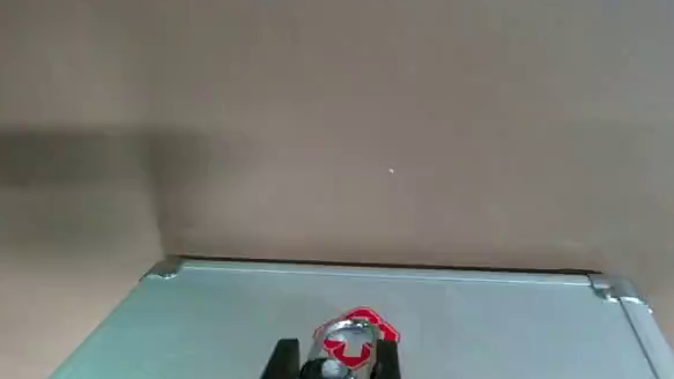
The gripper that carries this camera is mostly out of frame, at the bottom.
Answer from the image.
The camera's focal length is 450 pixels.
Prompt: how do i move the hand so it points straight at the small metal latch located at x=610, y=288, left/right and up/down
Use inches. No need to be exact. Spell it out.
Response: right five inches, then up one inch

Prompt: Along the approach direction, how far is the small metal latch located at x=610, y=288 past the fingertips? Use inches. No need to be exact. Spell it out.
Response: two inches

